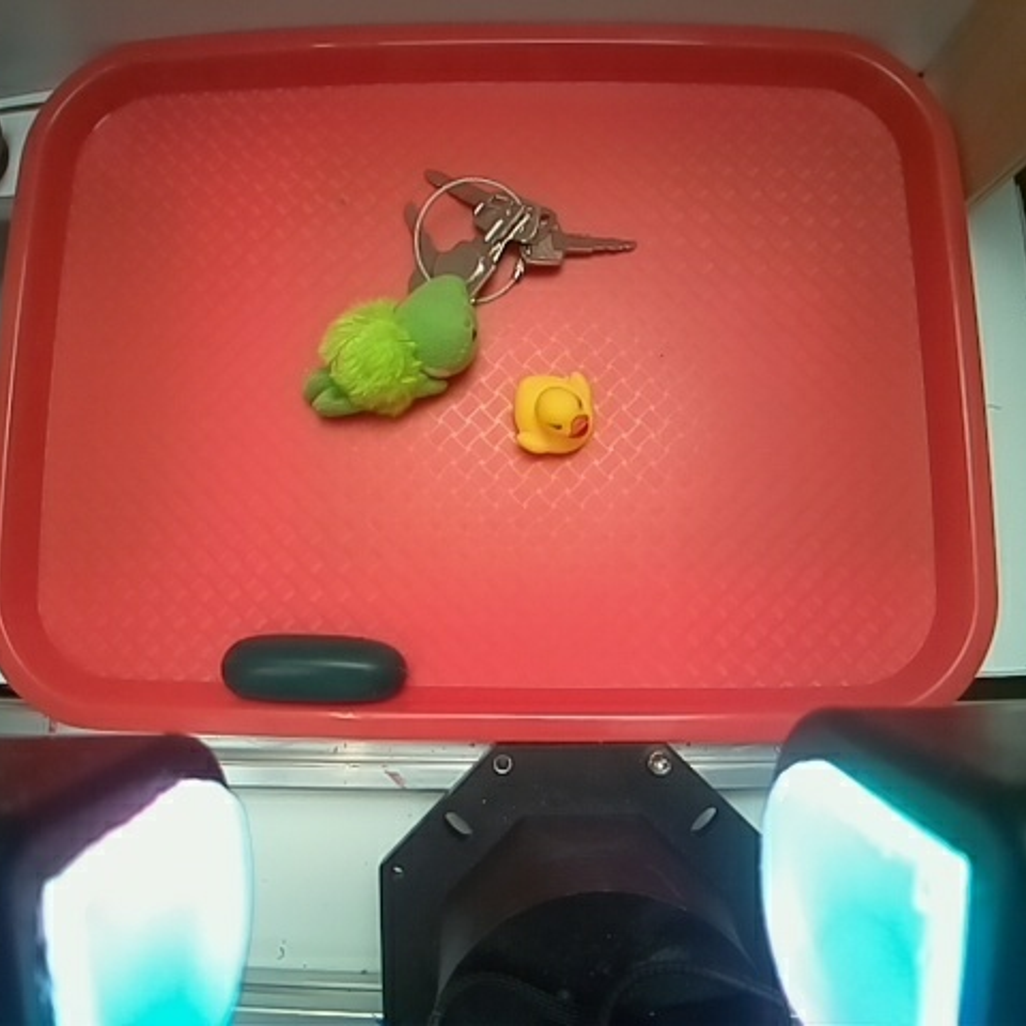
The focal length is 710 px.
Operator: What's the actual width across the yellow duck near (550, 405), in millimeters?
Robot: 31 mm
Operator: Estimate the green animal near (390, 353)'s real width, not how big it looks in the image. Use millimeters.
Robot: 42 mm
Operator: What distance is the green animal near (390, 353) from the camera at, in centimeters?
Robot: 26.5 cm
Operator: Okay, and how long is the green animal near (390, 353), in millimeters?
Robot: 72 mm
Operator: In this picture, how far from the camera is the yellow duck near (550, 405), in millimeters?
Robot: 271 mm
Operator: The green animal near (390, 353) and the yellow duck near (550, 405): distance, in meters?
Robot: 0.064 m
